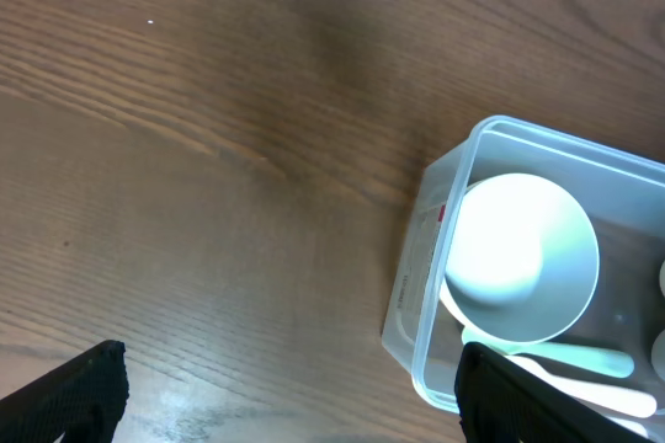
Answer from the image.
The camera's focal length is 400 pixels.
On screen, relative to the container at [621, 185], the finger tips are lower.
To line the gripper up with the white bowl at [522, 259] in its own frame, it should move 192 millimeters to the right and 97 millimeters down.
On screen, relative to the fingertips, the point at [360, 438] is lower.
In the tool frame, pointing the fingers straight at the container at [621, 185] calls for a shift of 241 millimeters to the right and 29 millimeters down.
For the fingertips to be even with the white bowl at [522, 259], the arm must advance 207 millimeters.
